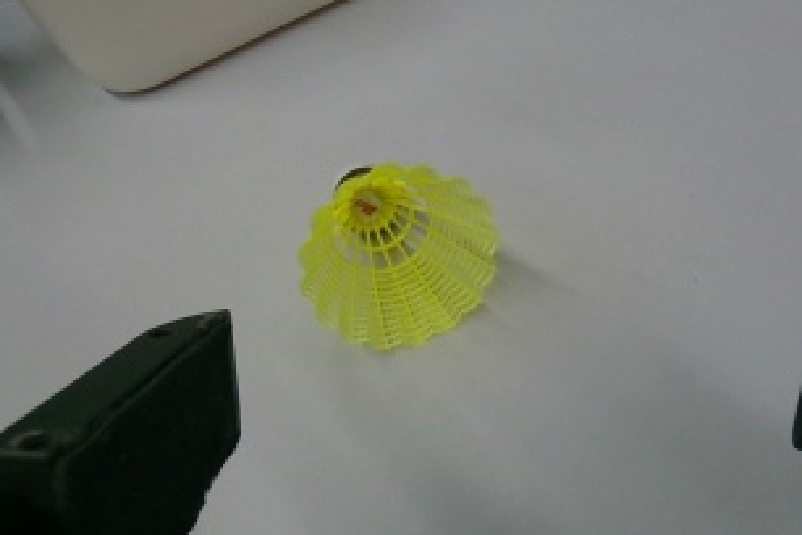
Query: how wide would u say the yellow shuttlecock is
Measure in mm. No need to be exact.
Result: 64 millimetres
